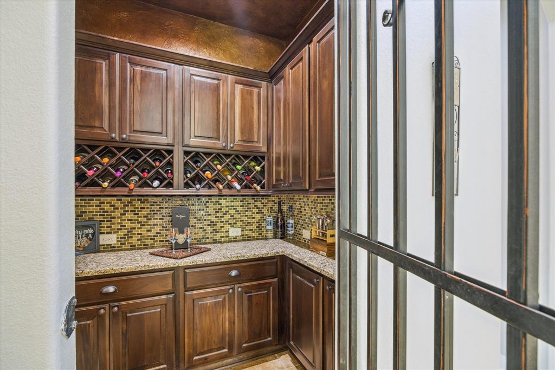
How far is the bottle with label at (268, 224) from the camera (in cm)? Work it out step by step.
Edges: (269, 212), (269, 239)
Physical size ~ 29.5 cm
Size in pixels = 239 - 212 = 27 px
Focal length ~ 260 px
Distance from the camera = focal length * physical size / size in pixels = 260 * 29.5 / 27 = 284.1 cm
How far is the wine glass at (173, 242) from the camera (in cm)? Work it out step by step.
Edges: (174, 228), (172, 252)
Physical size ~ 21.9 cm
Size in pixels = sqrt((174 - 172)**2 + (252 - 228)**2) = 24 px
Distance from the camera = focal length * physical size / size in pixels = 260 * 21.9 / 24 = 237.2 cm
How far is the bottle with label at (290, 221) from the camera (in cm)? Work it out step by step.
Edges: (290, 204), (290, 239)
Physical size ~ 38.1 cm
Size in pixels = 239 - 204 = 35 px
Distance from the camera = focal length * physical size / size in pixels = 260 * 38.1 / 35 = 283.0 cm
